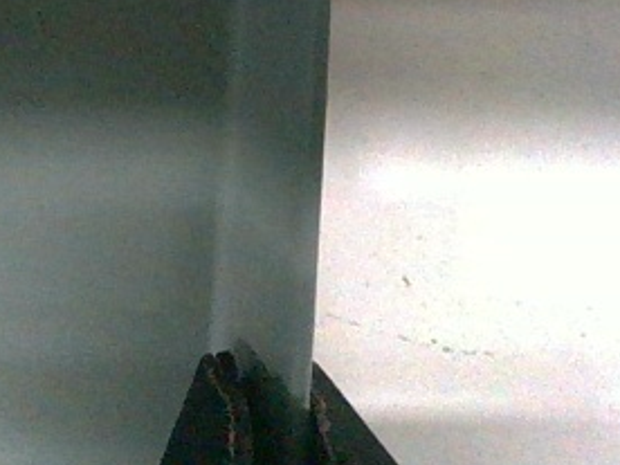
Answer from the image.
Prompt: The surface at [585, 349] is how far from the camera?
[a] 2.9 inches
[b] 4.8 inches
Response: [b]

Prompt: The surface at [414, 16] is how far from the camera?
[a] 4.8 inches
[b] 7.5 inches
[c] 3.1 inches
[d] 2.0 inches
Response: [a]

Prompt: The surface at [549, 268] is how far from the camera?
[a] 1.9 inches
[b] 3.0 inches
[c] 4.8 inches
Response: [c]

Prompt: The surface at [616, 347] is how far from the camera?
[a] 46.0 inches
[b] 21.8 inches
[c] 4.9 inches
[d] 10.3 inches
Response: [c]

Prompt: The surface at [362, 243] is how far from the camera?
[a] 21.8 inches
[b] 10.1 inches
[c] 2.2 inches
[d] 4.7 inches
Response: [d]

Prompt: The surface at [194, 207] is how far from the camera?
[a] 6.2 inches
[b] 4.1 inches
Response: [b]

